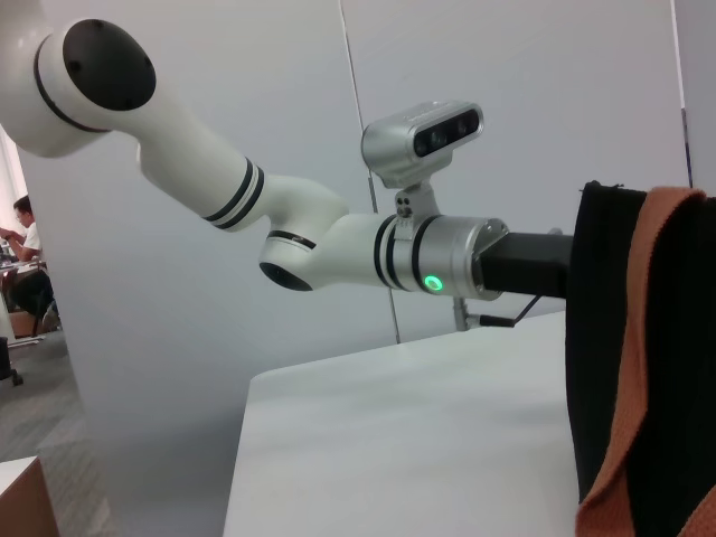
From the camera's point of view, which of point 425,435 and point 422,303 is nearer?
point 425,435

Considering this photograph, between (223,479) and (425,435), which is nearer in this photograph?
(425,435)

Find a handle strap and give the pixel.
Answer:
(633,369)

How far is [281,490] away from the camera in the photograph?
51.7 cm

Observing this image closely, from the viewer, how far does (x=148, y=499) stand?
0.86 m

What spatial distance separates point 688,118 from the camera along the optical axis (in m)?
0.86

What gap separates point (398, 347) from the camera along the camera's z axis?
0.83 metres

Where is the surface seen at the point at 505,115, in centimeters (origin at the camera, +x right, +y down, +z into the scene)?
(17.1, -19.0, 83.5)

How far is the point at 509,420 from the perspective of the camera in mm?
578

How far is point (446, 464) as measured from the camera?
0.52 meters

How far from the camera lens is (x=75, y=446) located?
88.43 inches

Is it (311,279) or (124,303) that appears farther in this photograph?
(124,303)

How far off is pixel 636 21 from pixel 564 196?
0.737ft

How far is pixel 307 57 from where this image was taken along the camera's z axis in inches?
31.29

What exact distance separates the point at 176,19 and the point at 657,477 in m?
0.70

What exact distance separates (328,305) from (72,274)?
0.31 meters

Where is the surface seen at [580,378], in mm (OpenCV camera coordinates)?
(103, 52, 327)

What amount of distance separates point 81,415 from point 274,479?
2.28 metres
